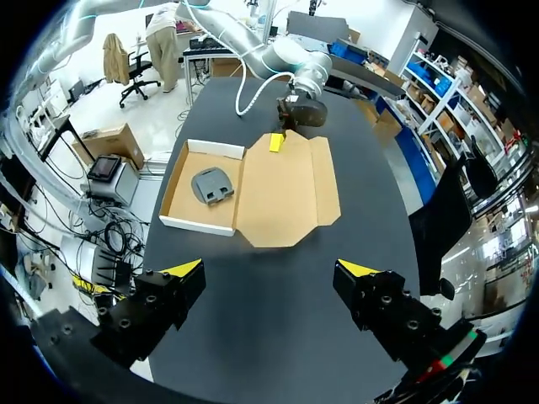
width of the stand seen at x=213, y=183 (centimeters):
8
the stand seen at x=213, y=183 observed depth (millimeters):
355
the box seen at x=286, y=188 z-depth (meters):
0.31
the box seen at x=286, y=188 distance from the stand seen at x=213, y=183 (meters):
0.15
